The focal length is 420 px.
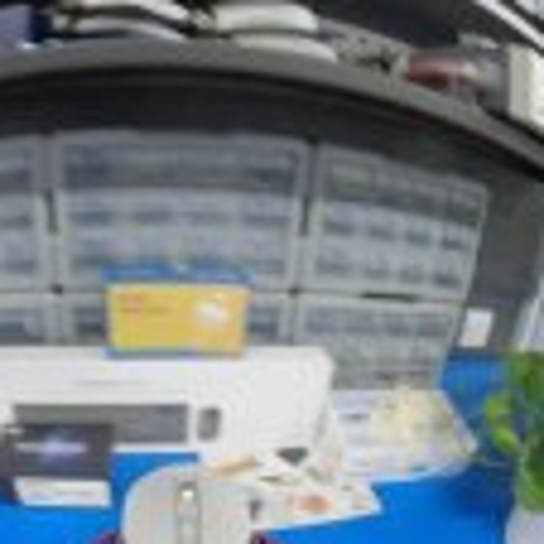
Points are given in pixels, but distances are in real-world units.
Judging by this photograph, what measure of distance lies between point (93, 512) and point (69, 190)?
1.181ft

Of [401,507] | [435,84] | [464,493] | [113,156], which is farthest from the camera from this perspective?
[464,493]

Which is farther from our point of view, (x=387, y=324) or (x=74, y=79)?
(x=387, y=324)

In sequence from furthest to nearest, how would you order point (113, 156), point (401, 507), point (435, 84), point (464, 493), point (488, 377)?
1. point (488, 377)
2. point (464, 493)
3. point (401, 507)
4. point (113, 156)
5. point (435, 84)

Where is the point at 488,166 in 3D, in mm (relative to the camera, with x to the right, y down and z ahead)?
(430, -229, 720)

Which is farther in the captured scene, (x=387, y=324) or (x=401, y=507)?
(x=387, y=324)

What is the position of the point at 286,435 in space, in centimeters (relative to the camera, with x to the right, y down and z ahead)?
(2.4, 20.9, 52.0)

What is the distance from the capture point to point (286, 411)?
50.6 centimetres

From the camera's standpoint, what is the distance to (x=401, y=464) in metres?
0.48

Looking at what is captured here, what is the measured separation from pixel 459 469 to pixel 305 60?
54.2 centimetres

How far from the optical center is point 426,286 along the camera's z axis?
580 millimetres

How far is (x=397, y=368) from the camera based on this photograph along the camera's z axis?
0.62 metres

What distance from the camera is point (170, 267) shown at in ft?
1.54

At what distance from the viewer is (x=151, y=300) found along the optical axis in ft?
1.37

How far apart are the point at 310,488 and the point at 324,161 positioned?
387 millimetres

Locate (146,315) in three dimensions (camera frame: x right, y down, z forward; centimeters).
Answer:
(-12.8, 4.3, 42.1)

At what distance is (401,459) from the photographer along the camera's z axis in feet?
1.57

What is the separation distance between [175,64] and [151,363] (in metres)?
0.31

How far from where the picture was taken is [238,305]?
444 mm

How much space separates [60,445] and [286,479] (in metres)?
0.28

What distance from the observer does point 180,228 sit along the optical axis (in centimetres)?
46.9

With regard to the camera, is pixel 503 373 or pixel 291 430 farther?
pixel 503 373

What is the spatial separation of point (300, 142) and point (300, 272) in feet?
0.52
